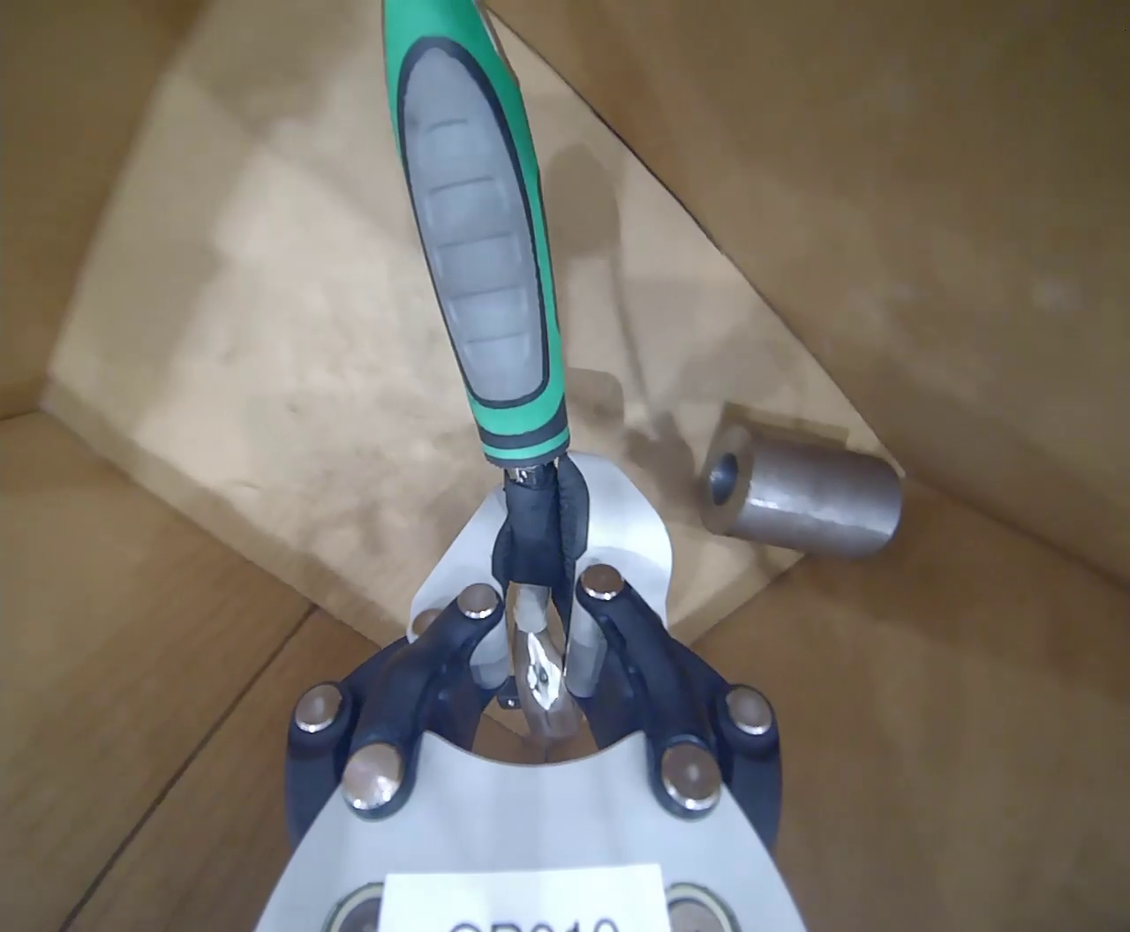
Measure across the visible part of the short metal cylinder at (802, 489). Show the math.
Actual span ~ 3.5 cm
Endpoints: (788, 548), (813, 444)
Span in the image = sqrt((813 - 788)**2 + (548 - 444)**2) = 107 px
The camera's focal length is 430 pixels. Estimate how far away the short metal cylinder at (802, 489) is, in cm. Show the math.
Distance from the camera = focal length * actual span / span in the image = 430 * 3.5 / 107 = 14.1 cm
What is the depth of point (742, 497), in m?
0.137
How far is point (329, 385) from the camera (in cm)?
16.0
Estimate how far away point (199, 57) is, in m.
0.126
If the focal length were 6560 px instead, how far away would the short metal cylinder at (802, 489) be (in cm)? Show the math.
Distance from the camera = focal length * actual span / span in the image = 6560 * 3.5 / 107 = 214.6 cm
